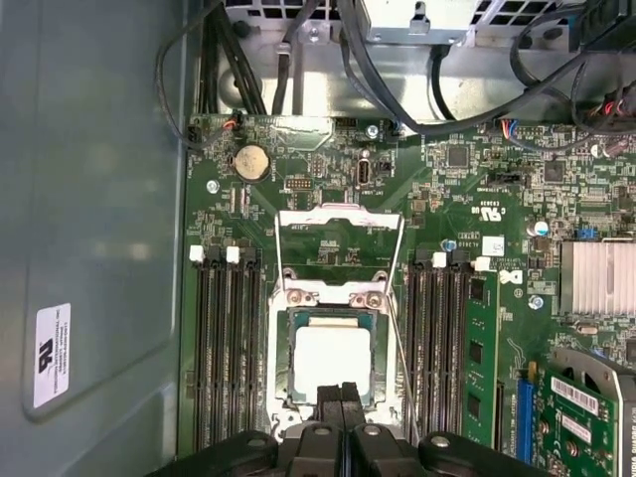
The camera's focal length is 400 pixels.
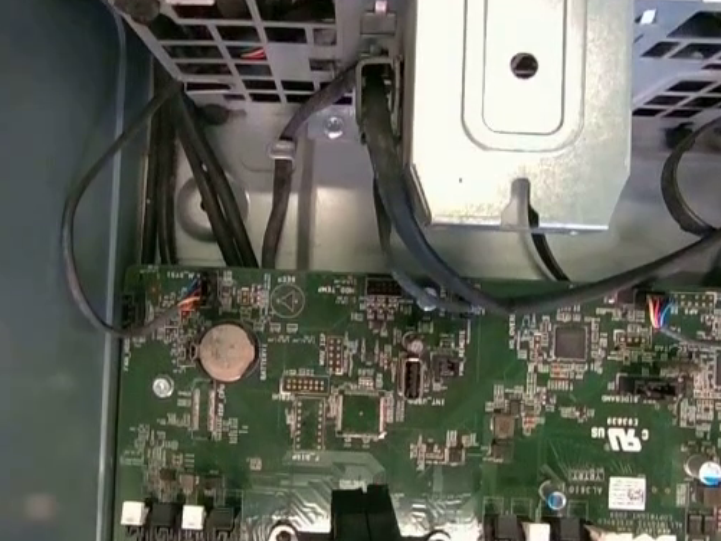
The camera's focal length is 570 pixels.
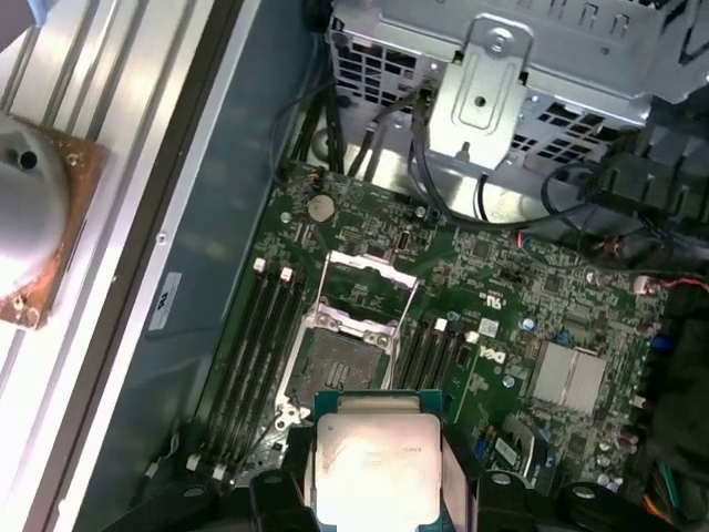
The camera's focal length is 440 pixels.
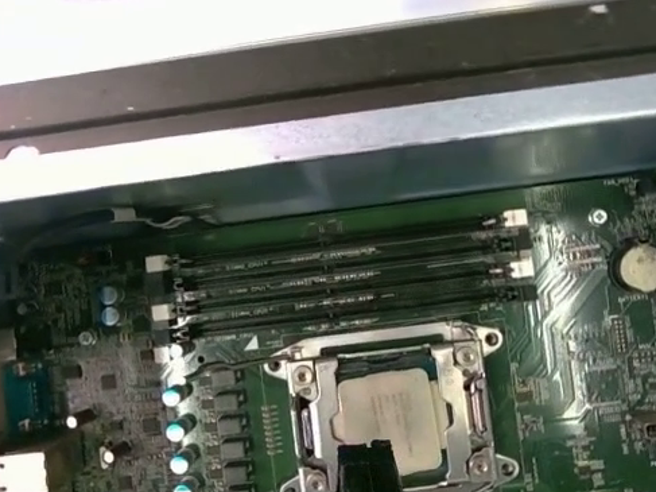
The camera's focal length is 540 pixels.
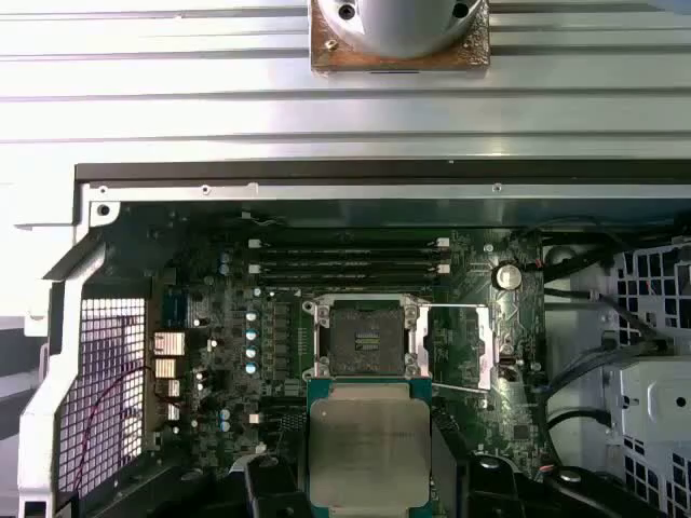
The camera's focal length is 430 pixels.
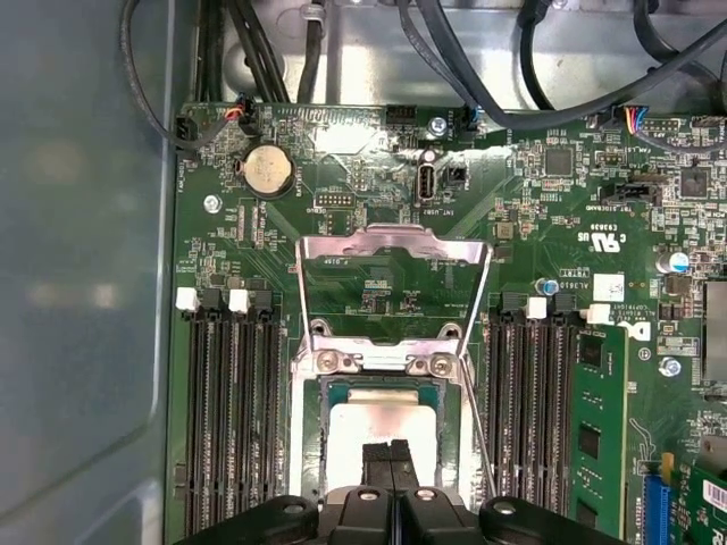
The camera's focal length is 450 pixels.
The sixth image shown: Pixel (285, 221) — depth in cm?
around 19.1 cm
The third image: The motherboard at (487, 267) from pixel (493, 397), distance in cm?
around 9.5 cm
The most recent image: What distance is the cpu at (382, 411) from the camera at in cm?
around 18.0 cm
